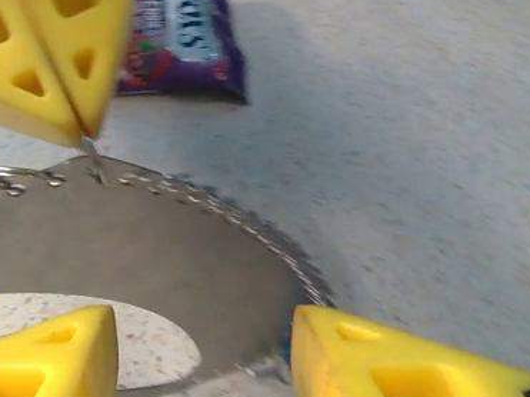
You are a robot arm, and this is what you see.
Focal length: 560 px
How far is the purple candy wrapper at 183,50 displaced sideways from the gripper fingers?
12 millimeters to the left

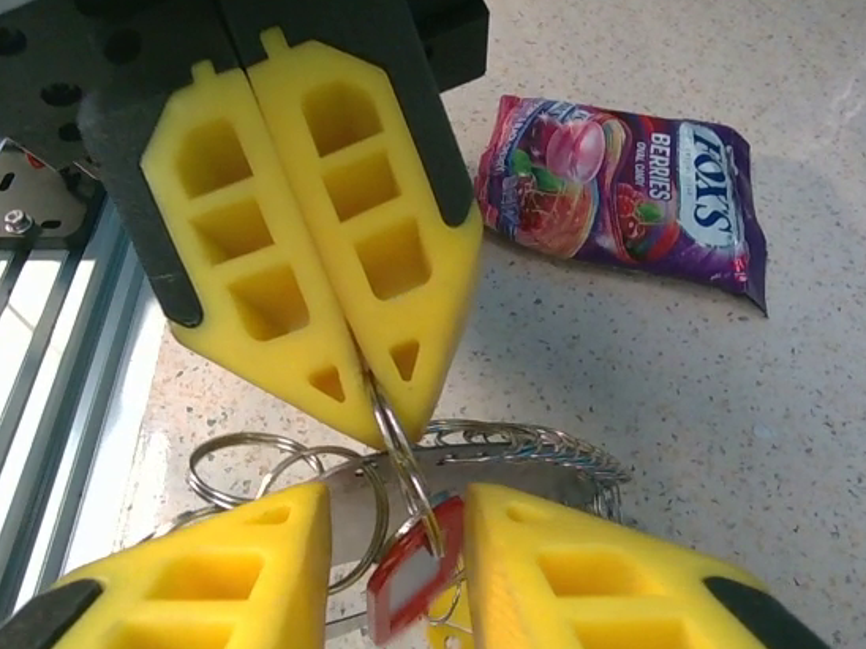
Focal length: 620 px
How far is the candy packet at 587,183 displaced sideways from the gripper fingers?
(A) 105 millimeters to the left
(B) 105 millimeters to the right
B

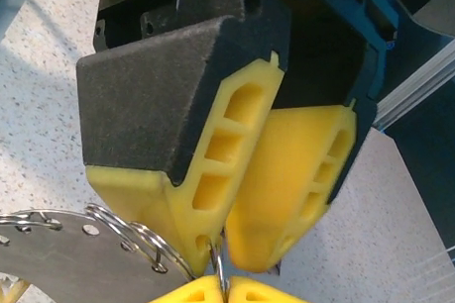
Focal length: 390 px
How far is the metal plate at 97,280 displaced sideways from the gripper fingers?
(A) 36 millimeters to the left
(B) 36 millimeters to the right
A

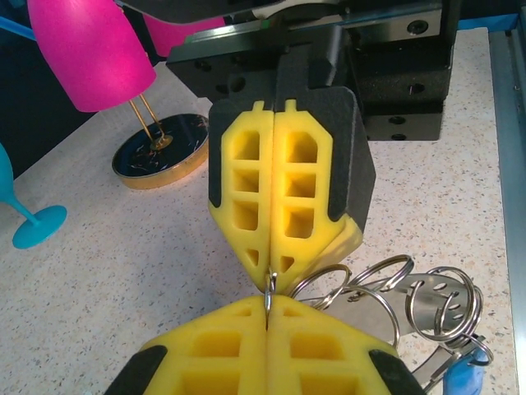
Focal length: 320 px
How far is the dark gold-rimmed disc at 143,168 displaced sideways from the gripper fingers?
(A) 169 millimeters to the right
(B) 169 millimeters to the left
B

